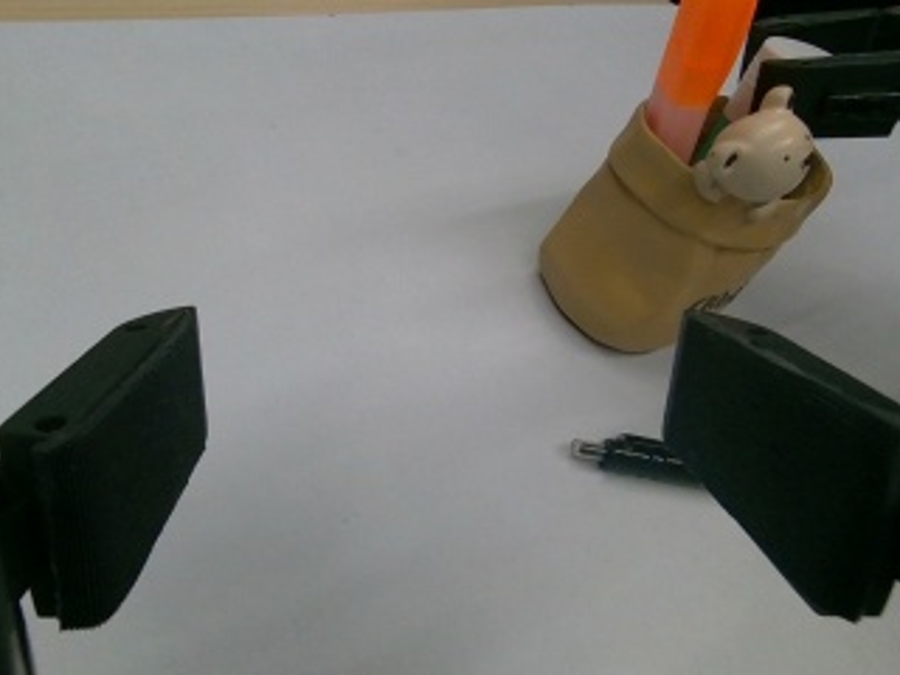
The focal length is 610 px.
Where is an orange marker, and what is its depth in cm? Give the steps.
Location: (684, 63)
Edge pixels: (661, 62), (720, 81)
Apparent size = √((720 − 661)² + (81 − 62)²) = 62 px
True size ≈ 2.0 cm
Depth = focal length × true size ÷ apparent size = 610 × 2.0 ÷ 62 = 19.7 cm
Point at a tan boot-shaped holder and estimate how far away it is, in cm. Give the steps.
Location: (656, 251)
Edge pixels: (604, 162), (747, 281)
Apparent size = √((747 − 604)² + (281 − 162)²) = 186 px
True size ≈ 6.8 cm
Depth = focal length × true size ÷ apparent size = 610 × 6.8 ÷ 186 = 22.3 cm
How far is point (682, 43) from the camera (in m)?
0.18
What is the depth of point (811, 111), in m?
0.18
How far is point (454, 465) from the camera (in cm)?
19.9
